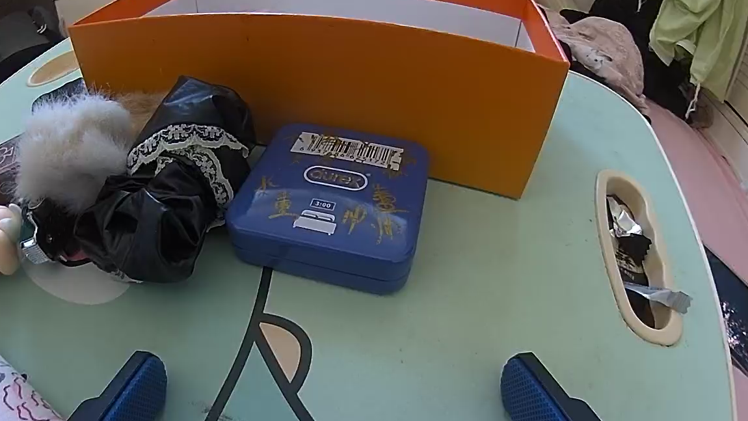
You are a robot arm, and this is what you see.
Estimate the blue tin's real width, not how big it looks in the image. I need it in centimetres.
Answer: 6.0 cm
